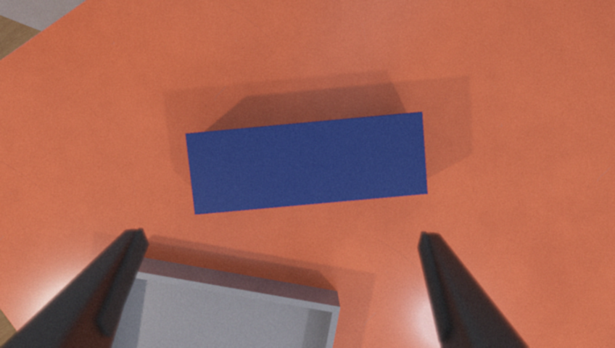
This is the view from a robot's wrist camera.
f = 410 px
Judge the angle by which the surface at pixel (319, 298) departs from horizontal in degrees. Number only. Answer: 90
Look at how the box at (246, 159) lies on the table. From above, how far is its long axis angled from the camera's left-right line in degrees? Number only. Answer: 5
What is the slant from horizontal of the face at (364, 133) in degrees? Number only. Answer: 0
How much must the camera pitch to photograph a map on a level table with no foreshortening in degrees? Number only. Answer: 5
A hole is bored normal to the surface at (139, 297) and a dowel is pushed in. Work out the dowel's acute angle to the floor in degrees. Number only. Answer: 90
